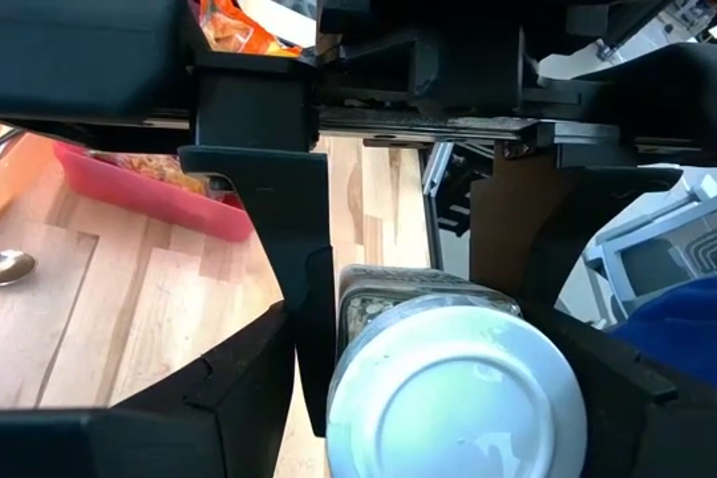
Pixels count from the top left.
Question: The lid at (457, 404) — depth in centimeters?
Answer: about 6.9 centimeters

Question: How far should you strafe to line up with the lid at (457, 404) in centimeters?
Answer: right: 0.5 centimeters

